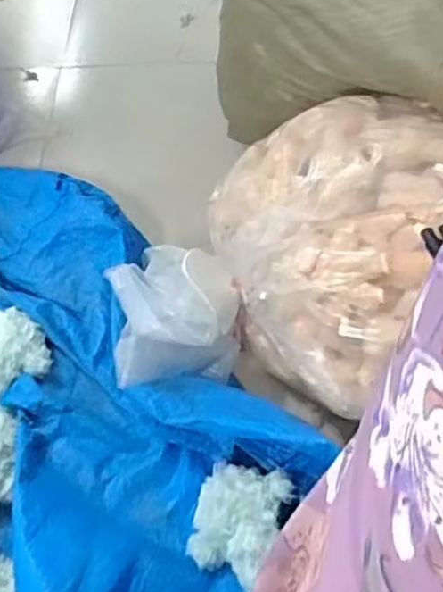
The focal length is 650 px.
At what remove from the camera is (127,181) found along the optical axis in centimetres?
114.8

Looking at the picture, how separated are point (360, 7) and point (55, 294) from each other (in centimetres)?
57.3

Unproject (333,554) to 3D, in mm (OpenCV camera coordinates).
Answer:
(33, 78, 230)

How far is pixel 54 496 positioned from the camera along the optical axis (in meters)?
0.826

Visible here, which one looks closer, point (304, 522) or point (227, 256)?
point (304, 522)

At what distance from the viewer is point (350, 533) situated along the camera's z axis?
22.2 centimetres

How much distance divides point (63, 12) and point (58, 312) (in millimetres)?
879

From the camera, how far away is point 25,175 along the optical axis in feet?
3.513

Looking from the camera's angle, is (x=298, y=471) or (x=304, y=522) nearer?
(x=304, y=522)

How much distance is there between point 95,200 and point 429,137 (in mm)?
503

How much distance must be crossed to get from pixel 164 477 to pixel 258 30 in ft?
2.071

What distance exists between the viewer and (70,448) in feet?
2.913

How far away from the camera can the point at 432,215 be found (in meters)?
0.716

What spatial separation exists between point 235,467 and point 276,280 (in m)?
0.227

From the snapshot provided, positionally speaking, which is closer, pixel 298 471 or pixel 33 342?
pixel 298 471

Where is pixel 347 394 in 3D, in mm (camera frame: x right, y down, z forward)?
(132, 99, 761)

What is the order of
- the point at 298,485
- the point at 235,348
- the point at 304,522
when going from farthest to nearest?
the point at 235,348, the point at 298,485, the point at 304,522

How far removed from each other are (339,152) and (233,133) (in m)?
0.418

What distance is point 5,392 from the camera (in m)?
0.882

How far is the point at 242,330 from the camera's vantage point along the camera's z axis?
2.911 ft

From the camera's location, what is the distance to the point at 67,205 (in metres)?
1.001

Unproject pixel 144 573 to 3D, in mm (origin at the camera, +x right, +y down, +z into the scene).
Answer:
(-93, 309, 819)

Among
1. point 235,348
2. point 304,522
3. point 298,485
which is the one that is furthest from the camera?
point 235,348
